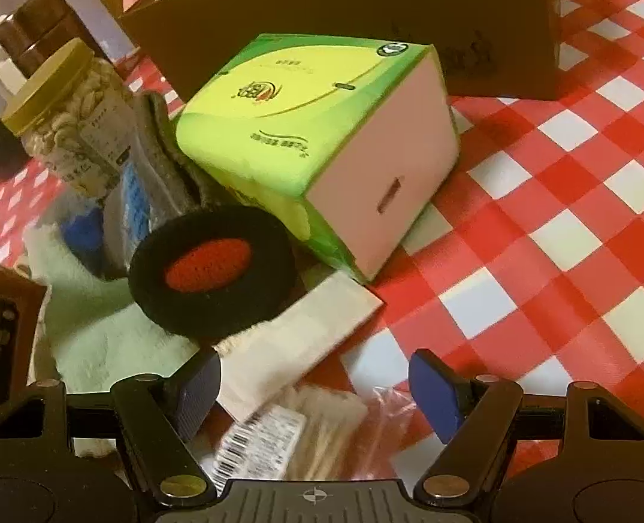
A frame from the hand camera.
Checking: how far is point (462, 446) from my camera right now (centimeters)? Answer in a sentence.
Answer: Point (462, 446) is at a depth of 7.5 centimetres.
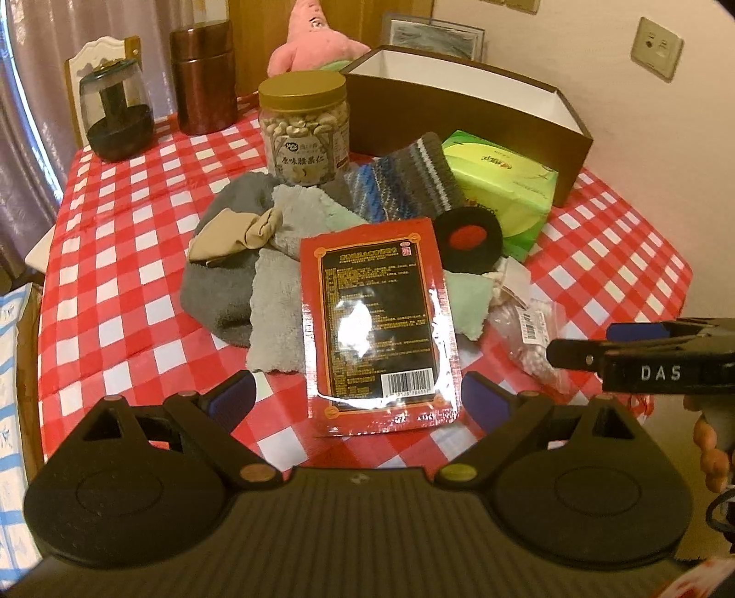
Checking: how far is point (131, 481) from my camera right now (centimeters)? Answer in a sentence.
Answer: Point (131, 481) is at a depth of 4.7 centimetres.
